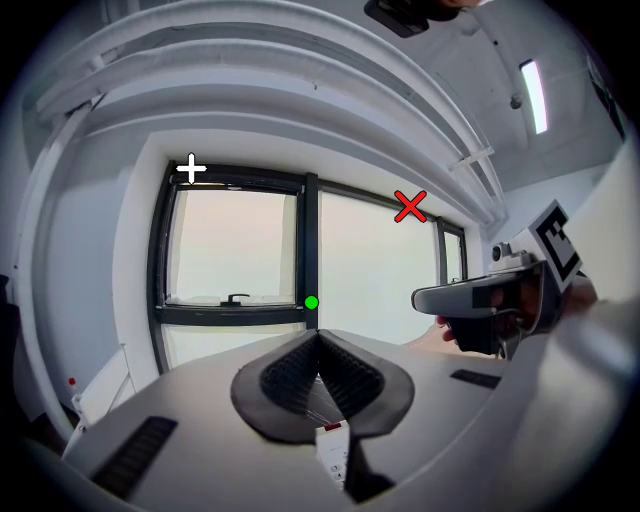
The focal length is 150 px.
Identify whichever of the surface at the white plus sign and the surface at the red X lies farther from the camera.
The surface at the red X
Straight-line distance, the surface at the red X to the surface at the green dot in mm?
Approx. 1303 millimeters
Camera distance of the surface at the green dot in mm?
Approx. 842 millimeters
